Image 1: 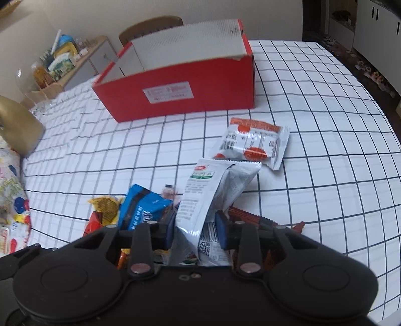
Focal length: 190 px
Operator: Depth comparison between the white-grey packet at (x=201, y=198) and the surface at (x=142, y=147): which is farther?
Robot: The surface at (x=142, y=147)
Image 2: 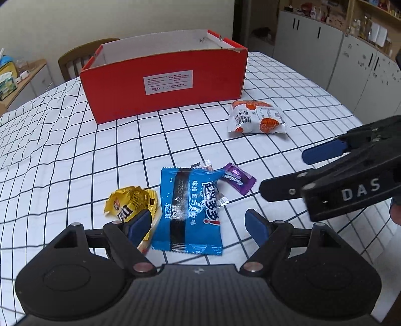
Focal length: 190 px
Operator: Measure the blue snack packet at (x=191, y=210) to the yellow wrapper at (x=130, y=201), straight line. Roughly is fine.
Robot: 6 cm
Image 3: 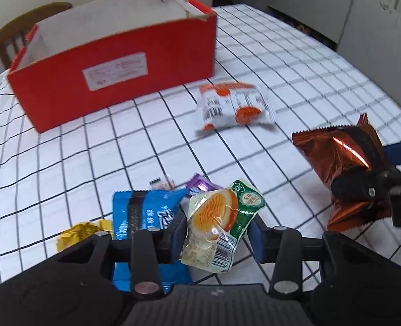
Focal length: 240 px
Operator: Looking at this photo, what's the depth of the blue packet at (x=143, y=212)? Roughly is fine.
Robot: 19 cm
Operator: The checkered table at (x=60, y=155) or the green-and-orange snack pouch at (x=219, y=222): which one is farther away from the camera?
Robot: The checkered table
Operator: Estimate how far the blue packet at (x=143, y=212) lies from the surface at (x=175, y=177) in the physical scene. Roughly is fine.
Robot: 7 cm
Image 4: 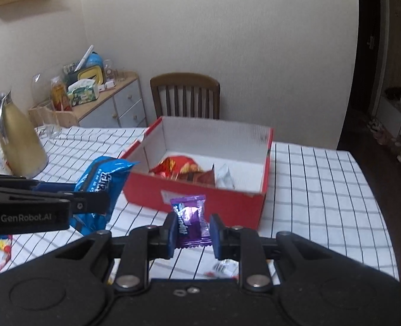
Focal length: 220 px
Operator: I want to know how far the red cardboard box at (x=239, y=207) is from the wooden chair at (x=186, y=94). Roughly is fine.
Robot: 104 cm
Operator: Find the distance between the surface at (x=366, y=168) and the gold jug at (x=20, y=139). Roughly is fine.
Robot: 234 cm
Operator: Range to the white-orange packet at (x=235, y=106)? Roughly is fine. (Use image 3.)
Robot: 27 cm
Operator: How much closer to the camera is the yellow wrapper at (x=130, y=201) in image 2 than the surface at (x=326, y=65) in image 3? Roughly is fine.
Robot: 23 cm
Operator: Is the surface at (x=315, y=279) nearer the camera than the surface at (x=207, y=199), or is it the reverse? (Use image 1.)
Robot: The surface at (x=315, y=279)
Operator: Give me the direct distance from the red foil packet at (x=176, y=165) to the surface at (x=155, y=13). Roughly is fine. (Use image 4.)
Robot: 101 cm
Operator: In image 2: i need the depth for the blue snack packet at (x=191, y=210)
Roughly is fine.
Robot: 17 cm
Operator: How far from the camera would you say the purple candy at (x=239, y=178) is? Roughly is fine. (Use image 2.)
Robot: 22 cm
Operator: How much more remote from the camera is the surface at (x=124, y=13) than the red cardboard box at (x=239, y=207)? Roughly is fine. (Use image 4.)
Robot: 67 cm
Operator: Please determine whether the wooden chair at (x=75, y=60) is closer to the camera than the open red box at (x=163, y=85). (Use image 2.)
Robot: No
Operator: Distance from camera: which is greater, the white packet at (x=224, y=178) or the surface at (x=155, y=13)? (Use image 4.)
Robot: The surface at (x=155, y=13)
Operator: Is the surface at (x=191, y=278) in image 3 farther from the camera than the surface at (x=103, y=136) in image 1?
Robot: No
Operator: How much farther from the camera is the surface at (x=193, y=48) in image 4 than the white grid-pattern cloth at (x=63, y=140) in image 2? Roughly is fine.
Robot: 83 cm
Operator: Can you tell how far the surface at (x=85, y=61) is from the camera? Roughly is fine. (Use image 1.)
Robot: 74 cm
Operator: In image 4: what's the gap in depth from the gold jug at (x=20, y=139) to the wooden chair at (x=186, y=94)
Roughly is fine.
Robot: 77 cm
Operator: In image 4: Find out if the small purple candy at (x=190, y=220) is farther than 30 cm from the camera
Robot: No
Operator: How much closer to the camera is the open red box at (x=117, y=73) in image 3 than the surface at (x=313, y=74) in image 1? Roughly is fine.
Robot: 4 cm
